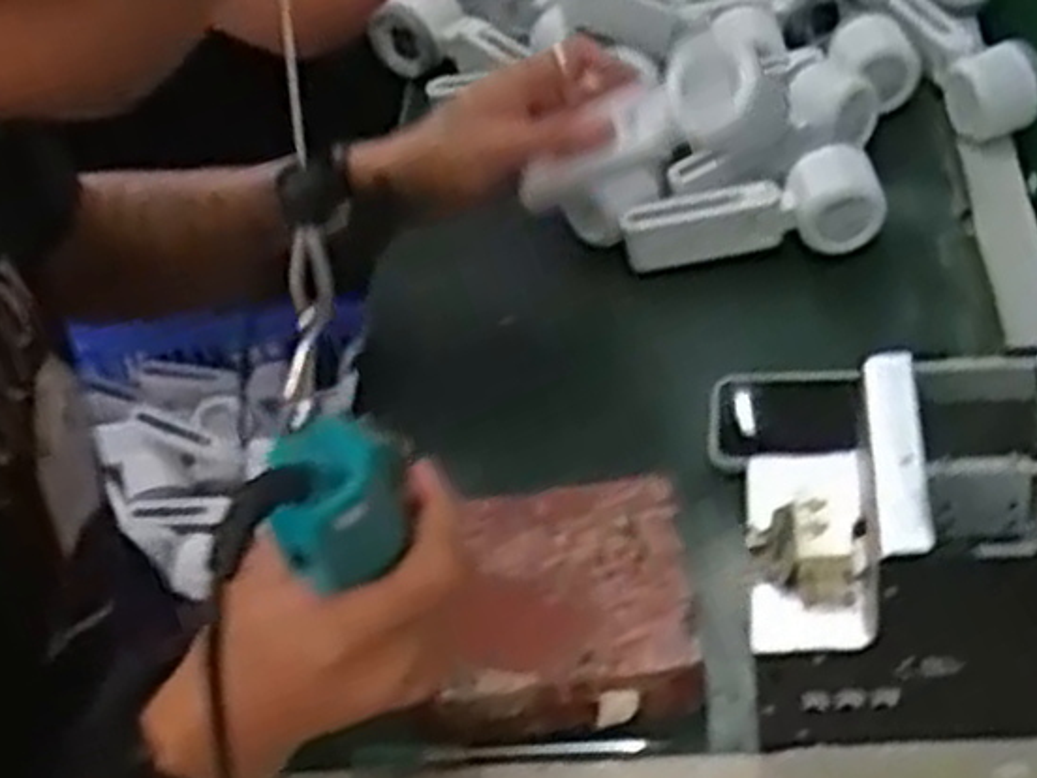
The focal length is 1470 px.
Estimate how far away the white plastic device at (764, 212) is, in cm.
96.8
